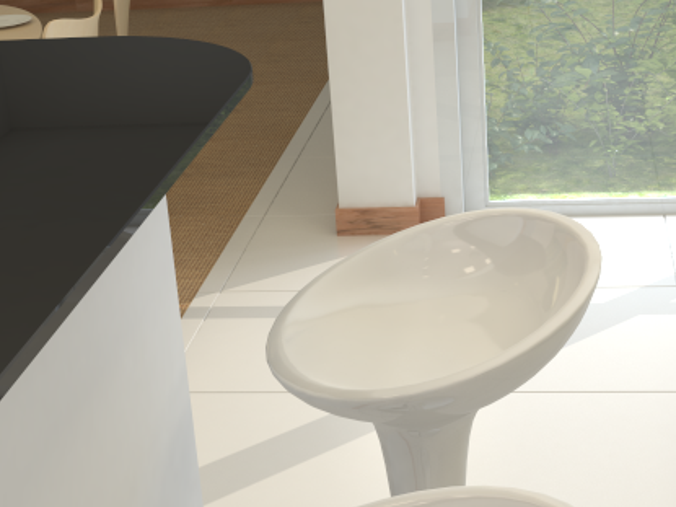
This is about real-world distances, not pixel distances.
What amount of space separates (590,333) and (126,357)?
244 centimetres

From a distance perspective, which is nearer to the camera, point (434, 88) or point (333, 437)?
point (333, 437)

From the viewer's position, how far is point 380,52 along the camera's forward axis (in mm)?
4672

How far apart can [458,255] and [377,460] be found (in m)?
1.47

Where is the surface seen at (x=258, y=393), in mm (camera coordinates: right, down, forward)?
(-211, 370, 3820)

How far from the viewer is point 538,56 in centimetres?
476

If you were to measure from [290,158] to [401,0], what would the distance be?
1332 mm

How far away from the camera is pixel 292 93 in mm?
6807

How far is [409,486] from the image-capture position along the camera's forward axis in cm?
192

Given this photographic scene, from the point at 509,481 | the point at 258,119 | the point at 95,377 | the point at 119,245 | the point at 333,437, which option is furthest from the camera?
the point at 258,119

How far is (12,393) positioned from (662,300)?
3044mm

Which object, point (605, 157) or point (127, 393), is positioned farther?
point (605, 157)

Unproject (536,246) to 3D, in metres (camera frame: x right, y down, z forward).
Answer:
(0.27, -0.01, 1.97)

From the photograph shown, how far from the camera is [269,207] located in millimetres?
5261

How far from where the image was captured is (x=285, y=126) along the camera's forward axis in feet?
20.6

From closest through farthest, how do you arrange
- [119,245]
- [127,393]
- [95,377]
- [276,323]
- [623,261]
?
[119,245], [95,377], [127,393], [276,323], [623,261]

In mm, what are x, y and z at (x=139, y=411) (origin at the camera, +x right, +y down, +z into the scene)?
(-251, 200, 1832)

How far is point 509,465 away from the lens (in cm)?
337

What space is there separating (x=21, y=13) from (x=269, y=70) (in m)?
2.19

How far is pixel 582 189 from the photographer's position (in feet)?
16.1

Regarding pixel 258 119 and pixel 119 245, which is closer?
pixel 119 245

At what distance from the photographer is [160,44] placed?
2.23 meters

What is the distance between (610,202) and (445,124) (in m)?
0.63
